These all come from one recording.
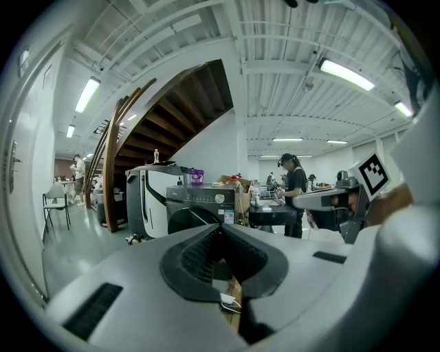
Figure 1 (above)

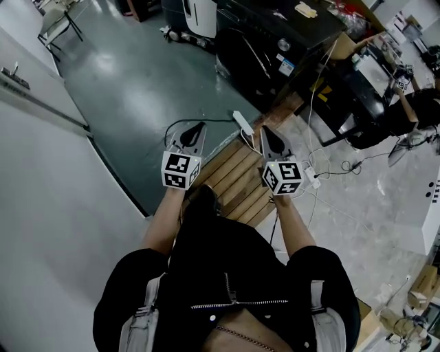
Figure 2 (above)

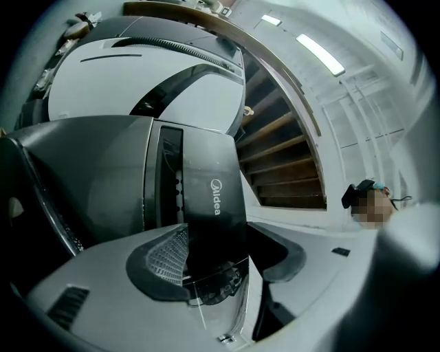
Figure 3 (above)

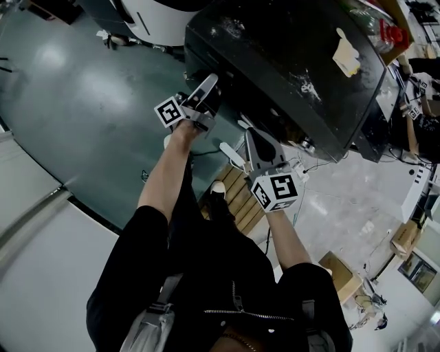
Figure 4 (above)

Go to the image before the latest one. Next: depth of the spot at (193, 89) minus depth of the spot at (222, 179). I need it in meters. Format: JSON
{"result_m": 0.15}
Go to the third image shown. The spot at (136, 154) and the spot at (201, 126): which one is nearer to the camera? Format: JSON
{"result": "spot at (136, 154)"}
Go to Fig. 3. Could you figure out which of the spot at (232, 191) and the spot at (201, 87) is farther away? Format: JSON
{"result": "spot at (201, 87)"}
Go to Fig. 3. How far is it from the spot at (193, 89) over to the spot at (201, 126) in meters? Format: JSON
{"result_m": 0.14}
